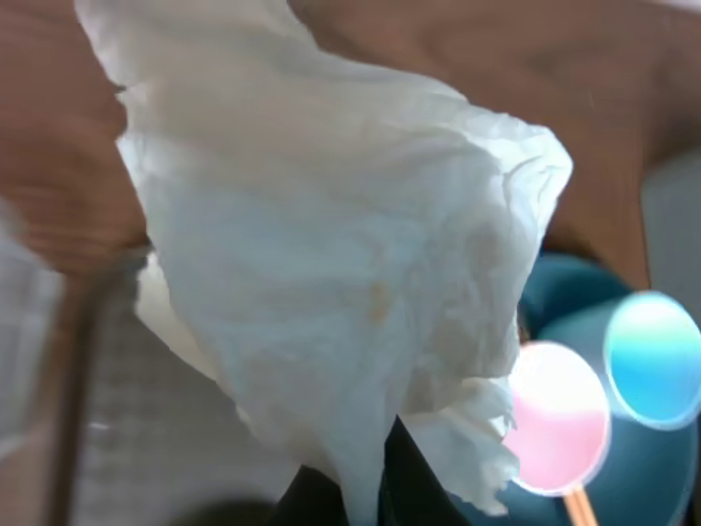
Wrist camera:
(1) What's the distance to the point at 400,465 from the camera position? Round it. Write numbers in words.
Solution: Seven centimetres
(2) quick q: the point at 650,59 under 20 centimetres from the cam?
Solution: No
(3) For this image, determine the depth of the point at 82,295. Round it. Write numbers in words.
Solution: Twenty-nine centimetres
(4) If I'm looking through this camera, how far away is the point at 473,65? Round it. Write numbers in words.
Solution: Forty centimetres
(5) Checking: how far is the point at 650,59 from the point at 400,465? Round it. Write numbers in words.
Solution: Fifty-three centimetres
(6) The point at 516,89 is less than 20 centimetres from camera, true?
Solution: No
(7) At what distance from the camera does the point at 405,493 appear? Round it. Write numbers in words.
Solution: Six centimetres
